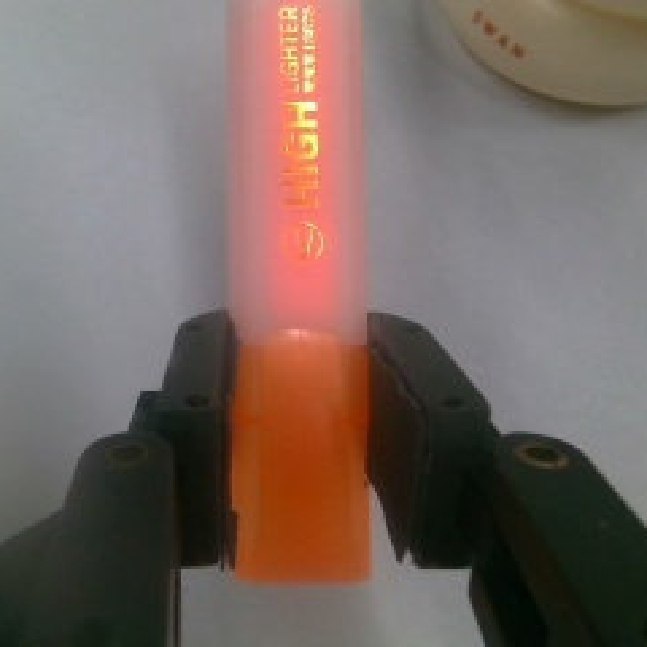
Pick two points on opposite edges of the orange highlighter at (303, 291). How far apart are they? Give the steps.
Actual size ~ 1.9 cm
Edges: (230, 291), (362, 291)
Size in the image = 362 - 230 = 132 px
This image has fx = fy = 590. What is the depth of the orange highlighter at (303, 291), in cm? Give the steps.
Depth = focal length * actual size / size in the image = 590 * 1.9 / 132 = 8.5 cm
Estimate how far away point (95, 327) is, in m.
0.163
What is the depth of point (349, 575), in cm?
8.0
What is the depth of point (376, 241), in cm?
16.5
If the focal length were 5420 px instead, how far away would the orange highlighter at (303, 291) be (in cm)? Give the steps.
Depth = focal length * actual size / size in the image = 5420 * 1.9 / 132 = 78.0 cm
